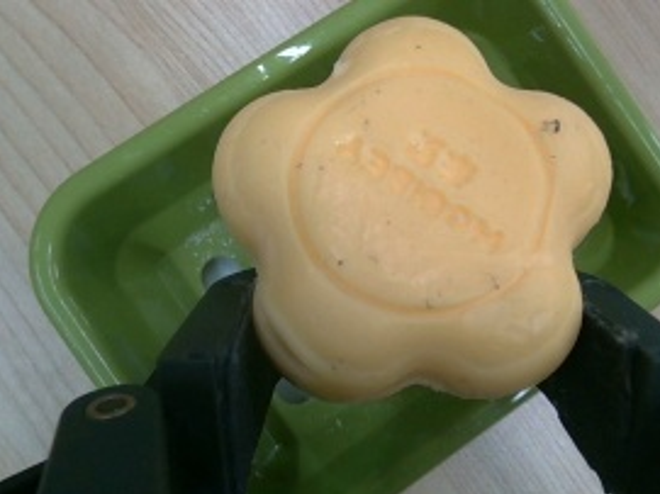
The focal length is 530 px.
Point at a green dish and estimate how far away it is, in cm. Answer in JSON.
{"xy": [127, 232], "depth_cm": 11.8}
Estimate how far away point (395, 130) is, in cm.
6.4
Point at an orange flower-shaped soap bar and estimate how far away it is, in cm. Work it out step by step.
Position in the image: (410, 176)
Edges: (223, 214), (605, 201)
Size in pixels = √((605 − 223)² + (214 − 201)²) = 382 px
Real size ≈ 5.0 cm
Distance = focal length × real size / size in pixels = 530 × 5.0 / 382 = 6.9 cm
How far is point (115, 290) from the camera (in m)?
0.115
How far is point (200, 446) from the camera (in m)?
0.068
